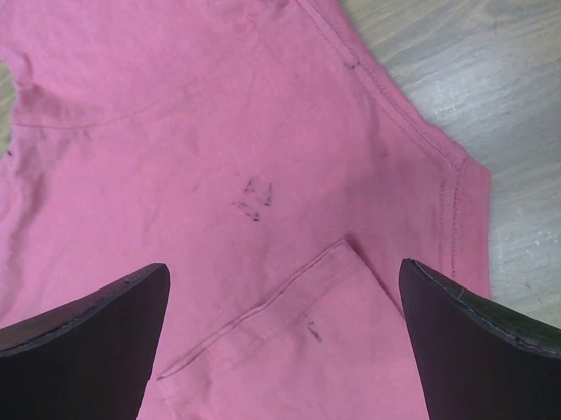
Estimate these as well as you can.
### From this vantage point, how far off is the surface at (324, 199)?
Maybe 24.6 cm.

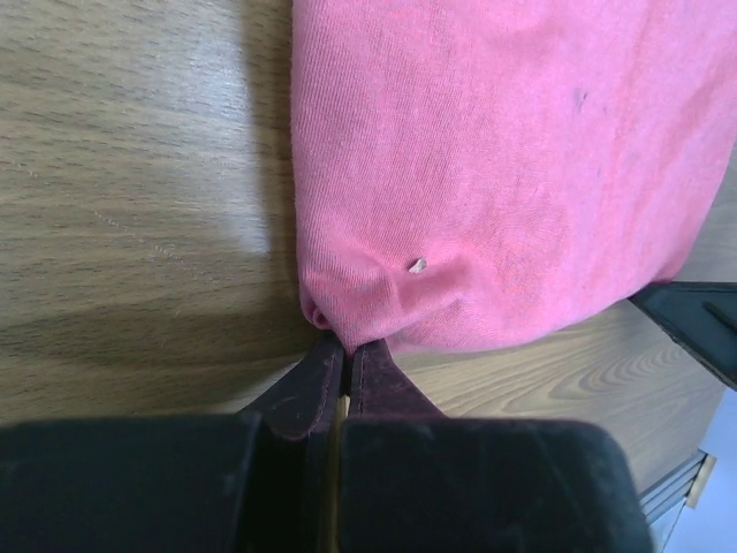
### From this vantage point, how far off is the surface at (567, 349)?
Maybe 26.2 cm.

